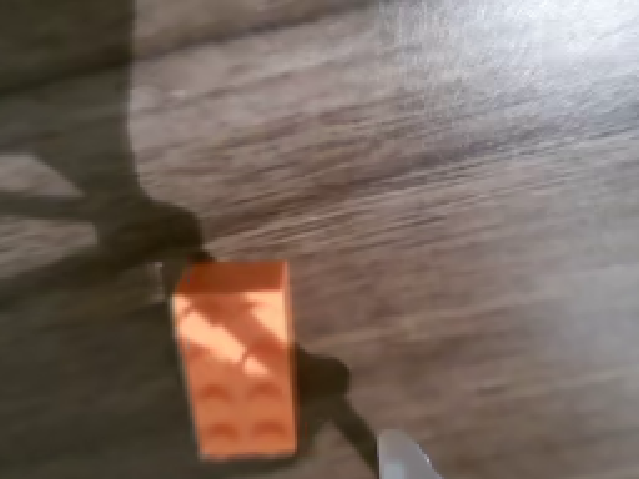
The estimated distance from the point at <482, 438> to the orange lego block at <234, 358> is 2.1 inches.
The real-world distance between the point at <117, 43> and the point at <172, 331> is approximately 1.8 inches.
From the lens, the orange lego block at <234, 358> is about 3.0 inches away.
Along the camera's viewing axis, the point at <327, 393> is 3.7 inches out.
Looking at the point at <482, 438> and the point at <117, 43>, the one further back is the point at <482, 438>.
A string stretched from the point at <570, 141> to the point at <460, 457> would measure 2.4 inches.
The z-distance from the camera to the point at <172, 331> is 3.4 inches.
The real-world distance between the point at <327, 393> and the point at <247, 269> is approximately 1.2 inches.
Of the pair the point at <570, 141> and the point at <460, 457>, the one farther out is the point at <460, 457>.
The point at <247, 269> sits 3.1 inches from the camera.
